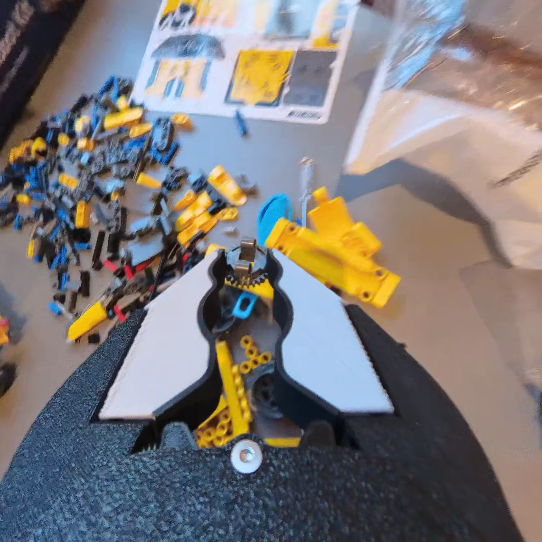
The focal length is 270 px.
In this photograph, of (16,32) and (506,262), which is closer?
(506,262)

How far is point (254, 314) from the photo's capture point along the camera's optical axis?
0.206m

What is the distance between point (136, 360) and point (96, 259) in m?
0.206

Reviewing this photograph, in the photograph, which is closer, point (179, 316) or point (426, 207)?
point (179, 316)

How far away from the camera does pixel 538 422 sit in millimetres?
169

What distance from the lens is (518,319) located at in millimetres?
181

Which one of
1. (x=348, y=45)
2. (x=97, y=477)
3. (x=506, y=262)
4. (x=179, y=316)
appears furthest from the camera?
(x=348, y=45)

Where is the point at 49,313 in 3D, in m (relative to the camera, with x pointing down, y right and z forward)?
(0.039, -0.205, 0.236)

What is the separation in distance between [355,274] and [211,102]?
19.8cm

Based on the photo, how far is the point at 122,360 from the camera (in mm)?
71

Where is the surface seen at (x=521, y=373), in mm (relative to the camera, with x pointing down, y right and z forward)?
(62, 148, 175)

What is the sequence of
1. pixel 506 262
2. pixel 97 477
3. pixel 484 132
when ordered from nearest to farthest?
pixel 97 477, pixel 484 132, pixel 506 262

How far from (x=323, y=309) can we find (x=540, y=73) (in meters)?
0.151

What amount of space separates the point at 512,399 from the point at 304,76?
0.893ft

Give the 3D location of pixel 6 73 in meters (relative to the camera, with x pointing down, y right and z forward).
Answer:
(-0.195, -0.263, 0.258)

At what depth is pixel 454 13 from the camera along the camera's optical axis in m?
0.132

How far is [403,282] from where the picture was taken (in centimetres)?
19.5

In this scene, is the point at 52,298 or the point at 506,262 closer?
the point at 506,262

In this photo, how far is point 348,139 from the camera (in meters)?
0.220

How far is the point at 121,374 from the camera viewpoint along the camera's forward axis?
0.067m

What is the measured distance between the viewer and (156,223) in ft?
0.703

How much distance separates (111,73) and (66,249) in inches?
7.30

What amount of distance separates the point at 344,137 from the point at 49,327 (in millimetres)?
301
